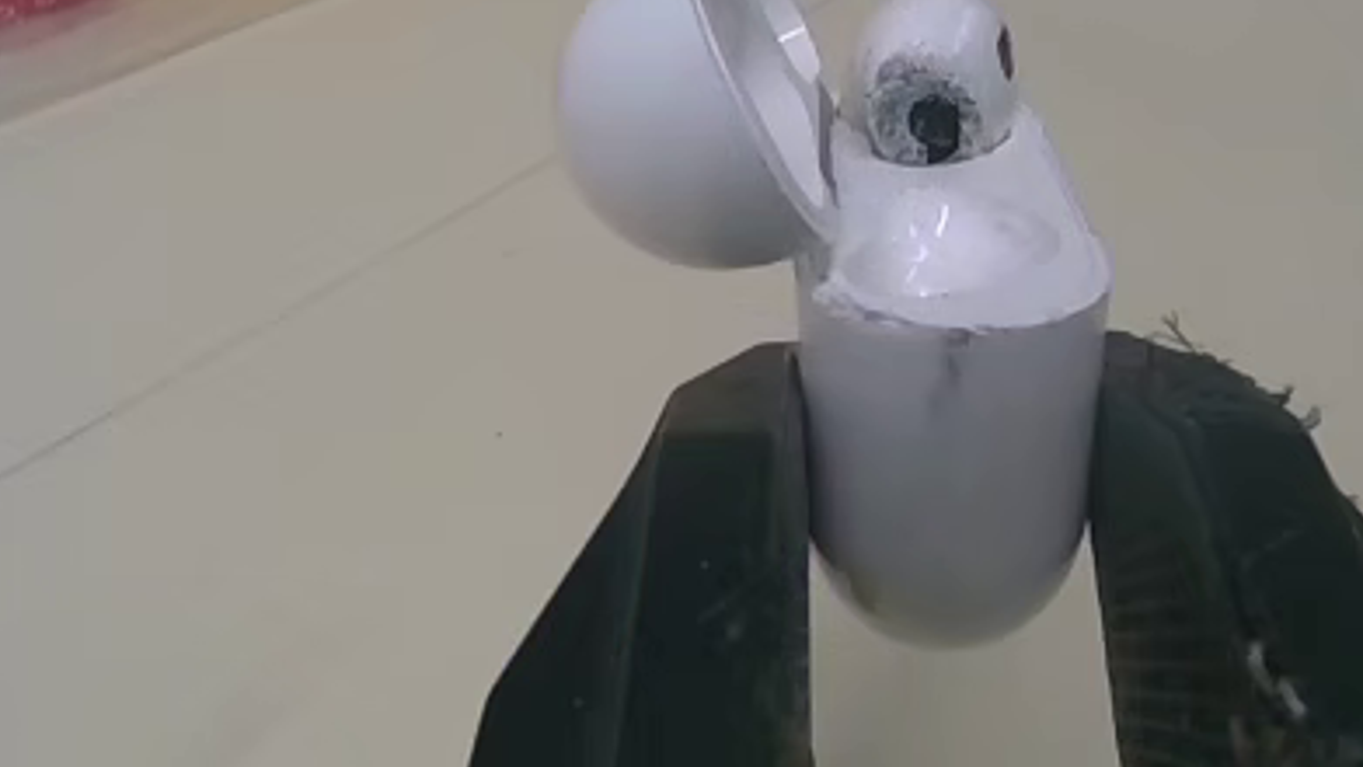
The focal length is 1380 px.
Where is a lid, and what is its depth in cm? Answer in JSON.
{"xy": [691, 106], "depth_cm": 7.8}
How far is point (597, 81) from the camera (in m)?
0.080
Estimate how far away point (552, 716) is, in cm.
6.4
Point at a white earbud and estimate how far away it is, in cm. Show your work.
Position in the image: (932, 71)
Edge pixels: (851, 91), (1012, 59)
Size in the image = √((1012 - 851)² + (91 - 59)²) = 164 px
True size ≈ 1.0 cm
Depth = focal length × true size / size in the image = 1380 × 1.0 / 164 = 8.4 cm
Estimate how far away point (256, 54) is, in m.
0.429
